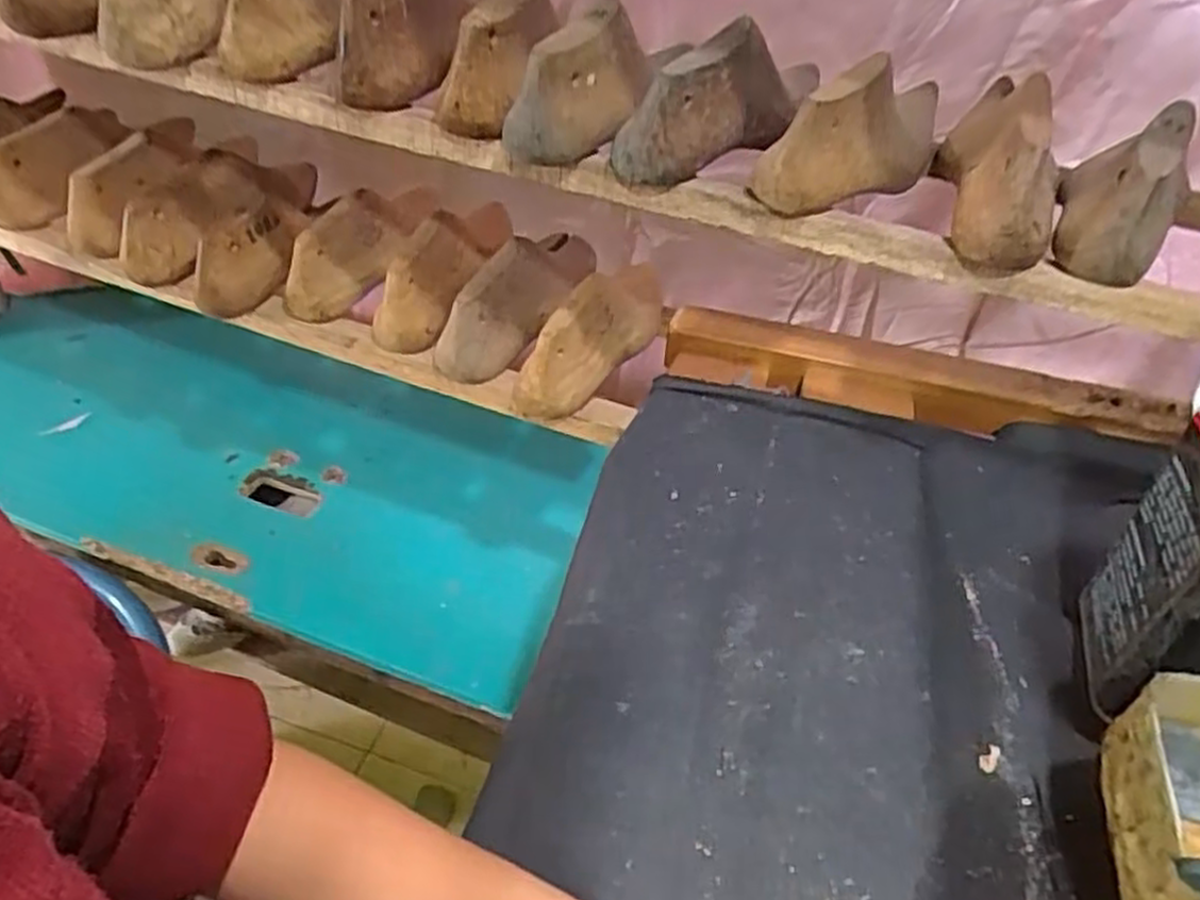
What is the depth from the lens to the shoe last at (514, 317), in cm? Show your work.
Edge pixels: (569, 233), (445, 376)
Real span parallel to the image plane ≈ 16.8 cm
Span in pixels = √((569 - 445)² + (376 - 233)²) = 189 px
Focal length ≈ 830 px
Distance from the camera = focal length · real span / span in pixels = 830 · 16.8 / 189 = 73.8 cm
